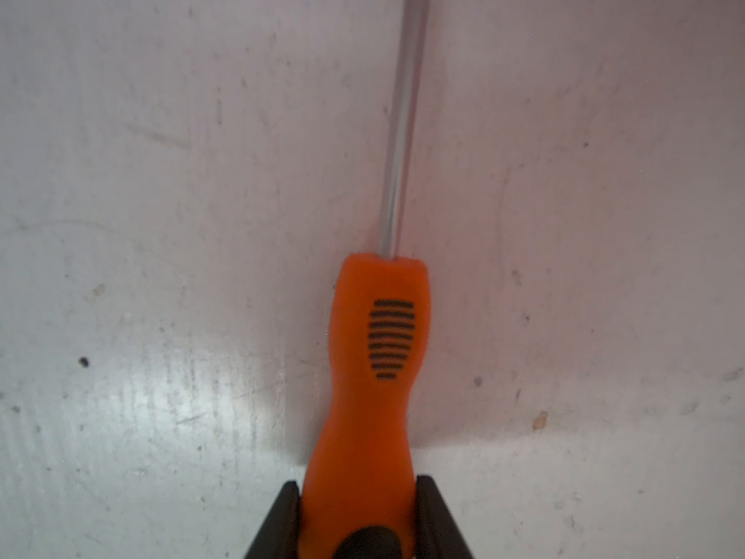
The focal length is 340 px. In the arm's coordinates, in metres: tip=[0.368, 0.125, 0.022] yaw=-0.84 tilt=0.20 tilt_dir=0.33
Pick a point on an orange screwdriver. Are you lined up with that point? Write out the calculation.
Orange screwdriver: pixel (359, 484)
Where the gripper would land: (364, 497)
Error right in the picture ≈ -0.002 m
Error up in the picture ≈ 0.017 m
Picture right, in the arm's axes = (cos(yaw), sin(yaw)) = (cos(-0.84), sin(-0.84)) = (0.667, -0.745)
Picture up, in the arm's axes = (-sin(yaw), cos(yaw)) = (0.745, 0.667)
Move = error right * picture right + error up * picture up = -0.002 * (0.667, -0.745) + 0.017 * (0.745, 0.667) = (0.011, 0.013) m
New position = tip + move = (0.368, 0.125) + (0.011, 0.013) = (0.379, 0.138) m
Length of the move = sqrt(0.011^2 + 0.013^2) = 0.017 m
Lined up (within 0.02 m)? 0.017 < 0.02, so yes
